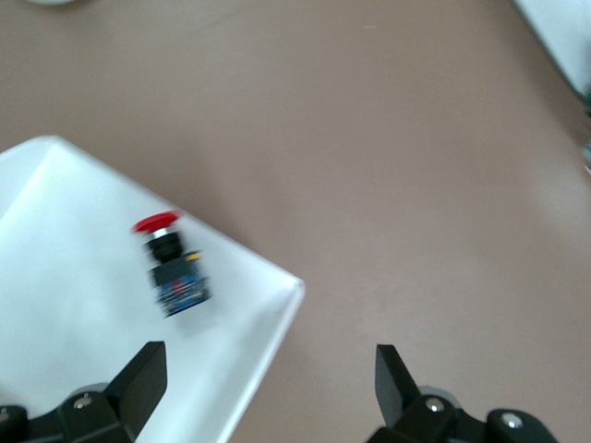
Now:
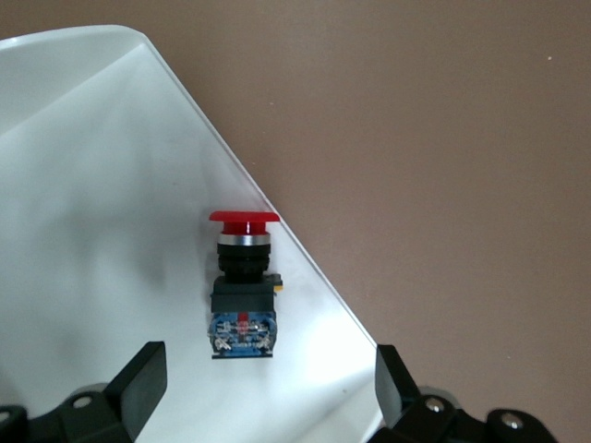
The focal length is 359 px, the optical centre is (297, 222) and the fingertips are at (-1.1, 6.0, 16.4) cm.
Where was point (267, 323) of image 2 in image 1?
[193, 280]
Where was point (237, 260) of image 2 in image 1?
[158, 249]
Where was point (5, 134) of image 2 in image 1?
out of view
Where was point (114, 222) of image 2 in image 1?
[79, 264]
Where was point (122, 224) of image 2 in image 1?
[83, 261]
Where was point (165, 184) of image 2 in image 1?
[103, 225]
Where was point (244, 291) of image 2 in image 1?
[170, 266]
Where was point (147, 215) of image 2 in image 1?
[98, 250]
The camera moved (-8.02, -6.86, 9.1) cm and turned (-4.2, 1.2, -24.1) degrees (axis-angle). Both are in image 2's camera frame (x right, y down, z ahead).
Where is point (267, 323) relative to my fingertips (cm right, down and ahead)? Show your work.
Match in image 1: (193, 280)
Lens distortion: small
Corrected for the turn = (193, 280) rotated by (4.2, -1.2, 24.1) degrees = (176, 205)
Disparity in y = 205 - 323 = -118 px
Pixels from centre = 205 - 222 = -17 px
Depth = (focal length · move down - pixels from centre · move ahead) / disparity = (359 · (-6.86) - (-17) · 9.1) / (-118) = (-2462.74 - (-154.7)) / (-118) = -2308.04 / (-118) = 19.6 cm
Right of the camera = (x - centre x) · depth / focal length = (267 - 297) · 19.6 / 359 = -1.6 cm
Down from the camera = (y - centre y) · depth / focal length = (323 - 222) · 19.6 / 359 = 5.5 cm
Offset = (right, down, depth) - fingertips = (-1.6, 5.5, 19.6) - (-1.1, 6.0, 16.4) = (-0.5, -0.5, 3.2) cm
Between the fingers? no
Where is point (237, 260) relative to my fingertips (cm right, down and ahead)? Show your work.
Match in image 1: (158, 249)
Lens distortion: small
Corrected for the turn = (158, 249) rotated by (4.2, -1.2, 24.1) degrees = (156, 162)
Disparity in y = 162 - 260 = -98 px
Pixels from centre = 162 - 222 = -60 px
Depth = (focal length · move down - pixels from centre · move ahead) / disparity = (359 · (-6.86) - (-60) · 9.1) / (-98) = (-2462.74 - (-546)) / (-98) = -1916.74 / (-98) = 19.6 cm
Right of the camera = (x - centre x) · depth / focal length = (237 - 297) · 19.6 / 359 = -3.3 cm
Down from the camera = (y - centre y) · depth / focal length = (260 - 222) · 19.6 / 359 = 2.1 cm
Offset = (right, down, depth) - fingertips = (-3.3, 2.1, 19.6) - (-1.1, 6.0, 16.4) = (-2.2, -3.9, 3.2) cm
Between the fingers? no
